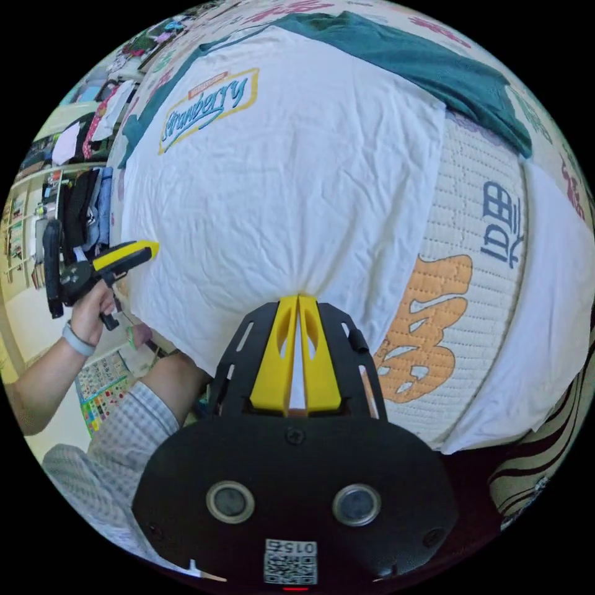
1. What's the depth of the point at (382, 313) in this frame? (Unit: m)
Roughly 0.117 metres
2. How far does the camera sit from the point at (214, 260)? (Unit: m)
Roughly 0.159 metres
3. Does the point at (269, 168) appear closer to the camera than the point at (445, 270) in this picture? Write 1 for yes and 0 for no.
0
4. Please determine how far apart the point at (209, 315) and the point at (382, 313) are. (Unit: m)
Roughly 0.179 metres
5. Tell me: the point at (209, 315) or the point at (405, 305), which is nearer the camera?
The point at (405, 305)
6. I want to know how far the point at (273, 269) is from the camera. (Unit: m)
Roughly 0.139 metres
